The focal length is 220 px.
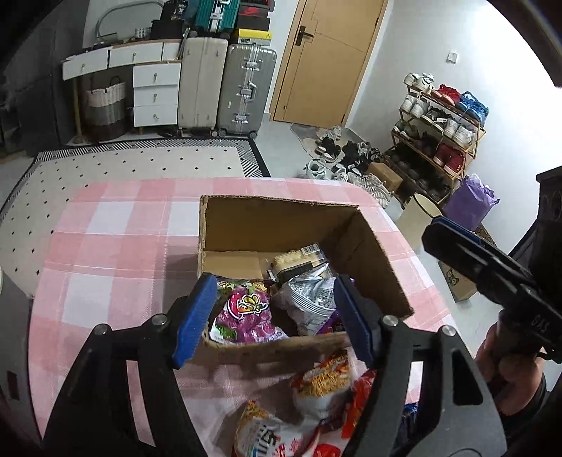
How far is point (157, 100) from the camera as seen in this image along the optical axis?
143.7 cm

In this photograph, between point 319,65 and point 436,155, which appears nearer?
point 436,155

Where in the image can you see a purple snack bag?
(246,316)

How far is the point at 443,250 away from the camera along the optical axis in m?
0.147

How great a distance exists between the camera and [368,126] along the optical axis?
105.62 inches

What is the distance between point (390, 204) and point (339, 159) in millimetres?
737

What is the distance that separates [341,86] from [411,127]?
112.8 cm

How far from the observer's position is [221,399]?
185 millimetres

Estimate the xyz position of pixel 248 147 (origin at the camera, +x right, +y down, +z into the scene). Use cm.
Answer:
(-25.3, -68.5, 190.8)

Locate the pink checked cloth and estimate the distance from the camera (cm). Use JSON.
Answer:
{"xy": [116, 253], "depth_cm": 28.4}

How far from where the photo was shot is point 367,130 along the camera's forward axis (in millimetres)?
2712

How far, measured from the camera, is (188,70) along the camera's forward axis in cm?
132.5

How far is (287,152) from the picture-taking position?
78.74 inches

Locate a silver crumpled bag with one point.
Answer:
[309, 295]

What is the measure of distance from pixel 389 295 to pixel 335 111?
117.15 inches

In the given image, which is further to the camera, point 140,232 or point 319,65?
point 319,65

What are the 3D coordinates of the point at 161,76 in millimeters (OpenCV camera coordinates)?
(-928, -1170, 1272)

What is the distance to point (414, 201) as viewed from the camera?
134.2 cm

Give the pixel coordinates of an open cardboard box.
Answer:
(281,225)

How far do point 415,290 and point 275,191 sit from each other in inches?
15.52

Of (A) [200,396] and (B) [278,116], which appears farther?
(B) [278,116]
